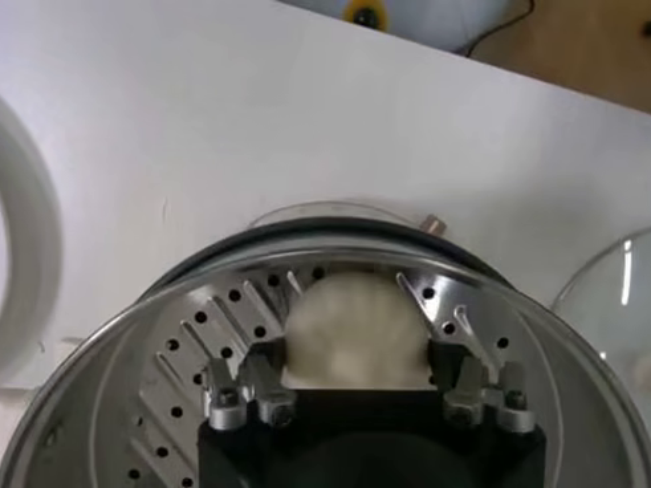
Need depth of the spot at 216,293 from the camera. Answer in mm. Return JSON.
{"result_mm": 243}

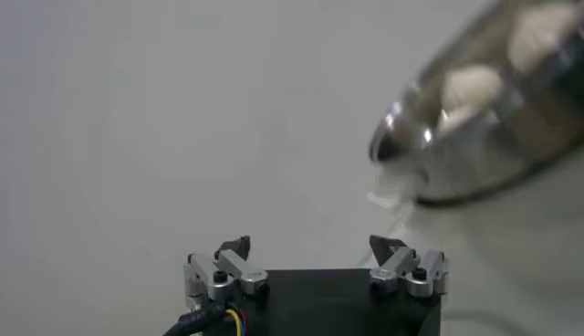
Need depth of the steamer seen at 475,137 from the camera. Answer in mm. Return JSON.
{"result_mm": 234}

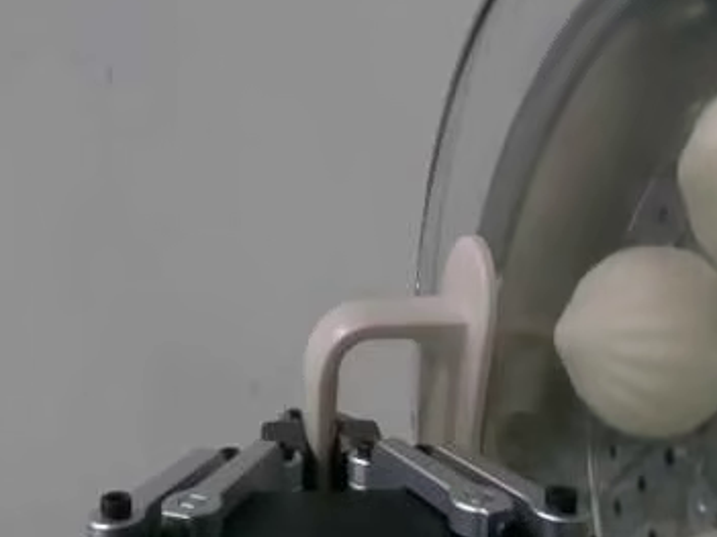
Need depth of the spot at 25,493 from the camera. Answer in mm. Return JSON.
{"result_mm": 487}

